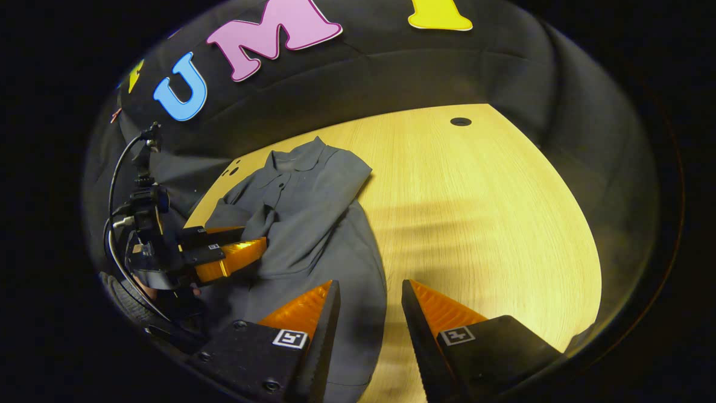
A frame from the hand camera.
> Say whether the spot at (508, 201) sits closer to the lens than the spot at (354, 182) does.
Yes
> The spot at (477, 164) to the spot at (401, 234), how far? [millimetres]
192mm
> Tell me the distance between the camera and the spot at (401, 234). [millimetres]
243mm
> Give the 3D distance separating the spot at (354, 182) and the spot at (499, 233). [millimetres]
226mm
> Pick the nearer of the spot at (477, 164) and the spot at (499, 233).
The spot at (499, 233)
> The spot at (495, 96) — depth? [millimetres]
380mm
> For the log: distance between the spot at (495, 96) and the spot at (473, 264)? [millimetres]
554mm
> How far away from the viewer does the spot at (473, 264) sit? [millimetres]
178mm
